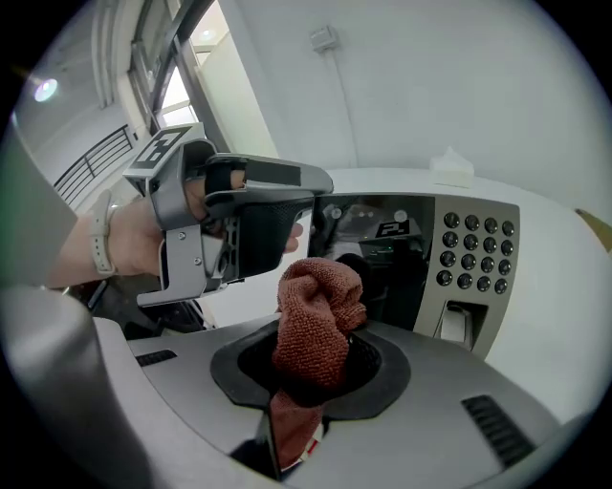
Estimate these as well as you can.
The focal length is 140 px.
Depth comparison between pixel 293,218 and the rust-red cloth at 319,306: which is farther? pixel 293,218
For this image, determine the depth of pixel 279,191. 10.3 cm
Is pixel 349,205 nearer the camera than pixel 316,341, or is it the reverse? pixel 316,341
does pixel 338,300 sit further than 5 cm away from the lens
True or false? true
Find the depth of pixel 434,225. 7.0 cm
Range to pixel 195,257? 7.8 cm
What's the straight distance from pixel 434,225 over to the rust-red cloth at 319,306? 8.2 cm
